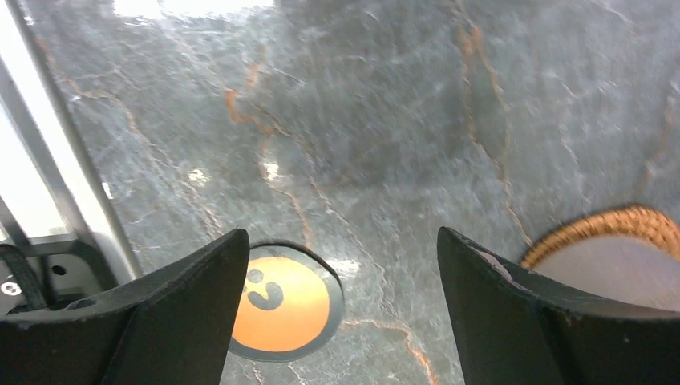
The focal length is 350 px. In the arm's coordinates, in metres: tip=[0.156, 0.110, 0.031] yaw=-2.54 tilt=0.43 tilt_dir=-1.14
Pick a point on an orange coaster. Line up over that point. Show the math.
Orange coaster: pixel (638, 222)
Where the gripper would land: (337, 208)
Offset right in the image: about 0.160 m
Offset up in the image: about -0.012 m
Image right, in the arm's axes = (cos(yaw), sin(yaw)) = (cos(-2.54), sin(-2.54)) = (-0.824, -0.566)
Image up, in the arm's axes = (-sin(yaw), cos(yaw)) = (0.566, -0.824)
Move = offset right * image right + offset up * image up = 0.160 * (-0.824, -0.566) + (-0.012) * (0.566, -0.824) = (-0.139, -0.081) m
Goal = tip + move = (0.156, 0.110) + (-0.139, -0.081) = (0.017, 0.029) m
Length of the move = sqrt((-0.139)^2 + (-0.081)^2) = 0.161 m
Lined up to begin with (within 0.02 m)? 0.161 >= 0.02, so no
